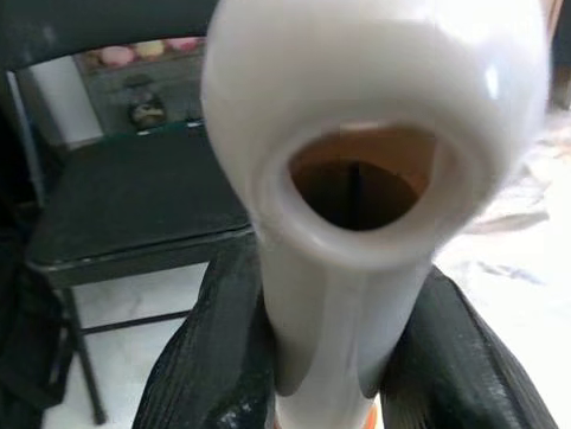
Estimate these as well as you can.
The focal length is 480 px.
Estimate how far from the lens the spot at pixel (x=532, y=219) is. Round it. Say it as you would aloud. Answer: one hundred twenty-one centimetres
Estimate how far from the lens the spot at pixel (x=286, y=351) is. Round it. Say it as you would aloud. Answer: seven centimetres
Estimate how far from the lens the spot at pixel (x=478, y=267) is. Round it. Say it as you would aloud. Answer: one hundred ten centimetres
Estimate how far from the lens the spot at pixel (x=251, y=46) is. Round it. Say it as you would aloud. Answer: six centimetres
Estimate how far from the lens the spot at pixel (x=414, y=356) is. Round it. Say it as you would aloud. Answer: seven centimetres
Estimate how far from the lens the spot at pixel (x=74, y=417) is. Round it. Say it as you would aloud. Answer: ninety-two centimetres
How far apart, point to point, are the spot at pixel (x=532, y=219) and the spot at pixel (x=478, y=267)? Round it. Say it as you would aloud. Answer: twenty-three centimetres
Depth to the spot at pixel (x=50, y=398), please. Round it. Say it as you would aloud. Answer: ninety centimetres
